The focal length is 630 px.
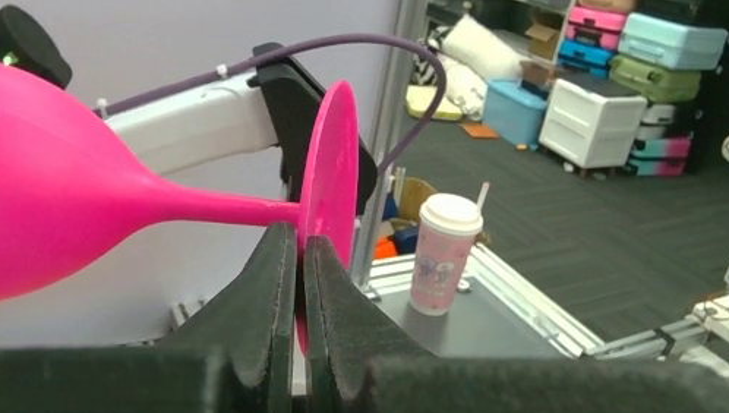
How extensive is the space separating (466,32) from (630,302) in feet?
8.07

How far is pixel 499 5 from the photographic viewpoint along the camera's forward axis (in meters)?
4.83

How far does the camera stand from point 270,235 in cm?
13.3

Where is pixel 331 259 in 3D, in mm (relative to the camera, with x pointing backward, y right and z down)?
(-117, -6, 10)

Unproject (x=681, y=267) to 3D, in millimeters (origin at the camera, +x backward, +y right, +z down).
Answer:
(-3025, 1421, 266)

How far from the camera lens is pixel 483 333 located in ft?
3.19

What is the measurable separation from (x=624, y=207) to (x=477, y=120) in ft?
3.99

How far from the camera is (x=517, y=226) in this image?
10.248 feet

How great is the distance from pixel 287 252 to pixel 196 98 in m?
0.35

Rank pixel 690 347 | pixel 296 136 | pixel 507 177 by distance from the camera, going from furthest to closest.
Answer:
pixel 507 177 → pixel 690 347 → pixel 296 136

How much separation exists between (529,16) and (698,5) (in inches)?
48.71

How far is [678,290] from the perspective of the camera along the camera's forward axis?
282.2 centimetres

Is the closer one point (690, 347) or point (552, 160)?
point (690, 347)

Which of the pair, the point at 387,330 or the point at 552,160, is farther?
the point at 552,160

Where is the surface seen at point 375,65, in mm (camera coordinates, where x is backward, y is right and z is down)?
(-871, 13, -197)

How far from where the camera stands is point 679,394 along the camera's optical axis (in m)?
0.04

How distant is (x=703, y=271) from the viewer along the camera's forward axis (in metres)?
3.02

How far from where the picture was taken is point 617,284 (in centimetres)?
278.7

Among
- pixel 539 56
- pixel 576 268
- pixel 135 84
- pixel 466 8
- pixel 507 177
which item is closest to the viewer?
pixel 135 84

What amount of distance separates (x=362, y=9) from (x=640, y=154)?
350.1 cm

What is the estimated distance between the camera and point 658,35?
3.72m

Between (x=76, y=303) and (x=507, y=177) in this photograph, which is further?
(x=507, y=177)

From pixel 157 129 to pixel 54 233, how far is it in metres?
0.29
